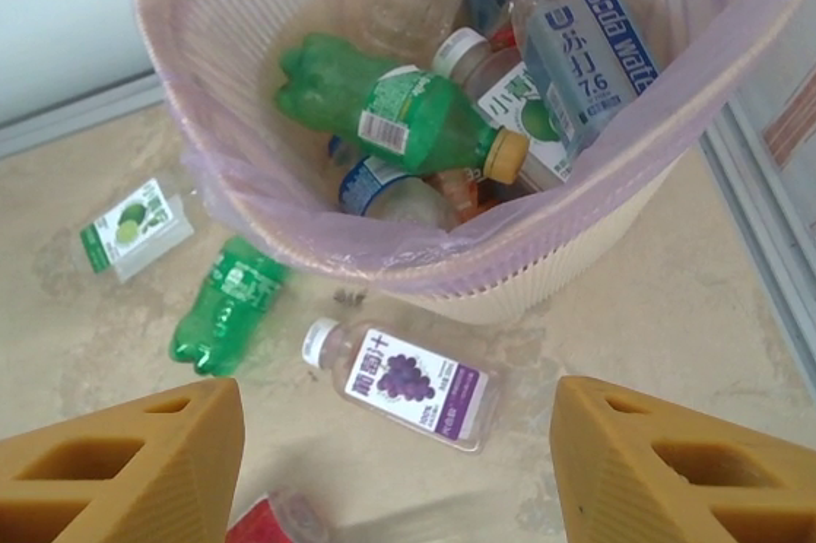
Q1. Does the blue-capped bottle at pixel (x=580, y=40) appear on the left or right relative to the tool tip?
A1. right

Q2. find the forward offset of the green bottle at pixel (x=408, y=116) from the fingertips along the tool axis
Answer in m.
A2. 0.245

Q3. wrist cam: the blue-capped bottle at pixel (x=580, y=40) above or below the jaws' center line, how far
Answer in m. Count up as positive.
A3. 0.009

